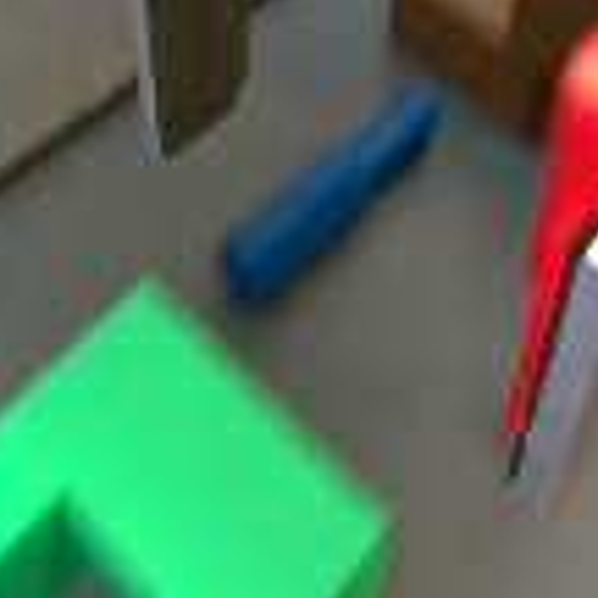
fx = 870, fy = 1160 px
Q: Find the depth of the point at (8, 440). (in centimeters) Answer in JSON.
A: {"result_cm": 24.1}
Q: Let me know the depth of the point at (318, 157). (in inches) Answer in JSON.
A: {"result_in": 12.6}
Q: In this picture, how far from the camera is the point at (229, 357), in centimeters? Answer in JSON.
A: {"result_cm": 29.7}
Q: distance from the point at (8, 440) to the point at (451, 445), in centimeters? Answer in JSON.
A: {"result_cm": 13.5}
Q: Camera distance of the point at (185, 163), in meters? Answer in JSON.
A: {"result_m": 0.350}
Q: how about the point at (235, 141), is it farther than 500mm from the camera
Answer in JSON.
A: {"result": false}
